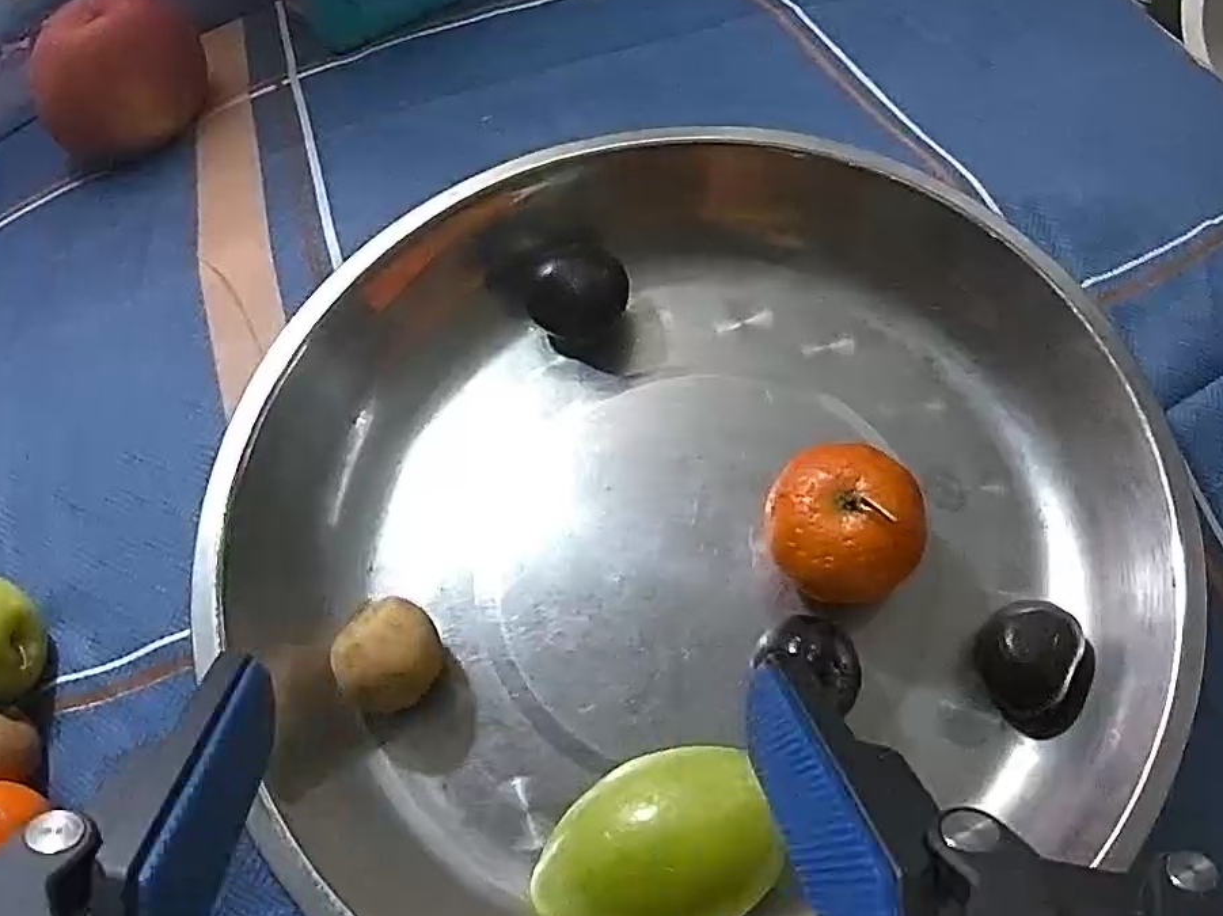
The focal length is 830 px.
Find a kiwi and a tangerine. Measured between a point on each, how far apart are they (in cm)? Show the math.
Kiwi: at (386, 652), depth ≈ 17.8 cm
Tangerine: at (846, 523), depth ≈ 16.3 cm
Gap in the image plane ≈ 10.1 cm
Depth gap = 17.8 - 16.3 = 1.5 cm
Total distance = sqrt(gap in the image plane^2 + depth gap^2) = sqrt(10.1^2 + 1.5^2) = 10.2 cm
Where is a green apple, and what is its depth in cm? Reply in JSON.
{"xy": [657, 850], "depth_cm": 13.5}
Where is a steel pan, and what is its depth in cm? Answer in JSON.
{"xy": [1147, 468], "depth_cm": 15.2}
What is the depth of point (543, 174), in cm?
22.1
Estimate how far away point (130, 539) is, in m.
0.224
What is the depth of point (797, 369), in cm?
21.4
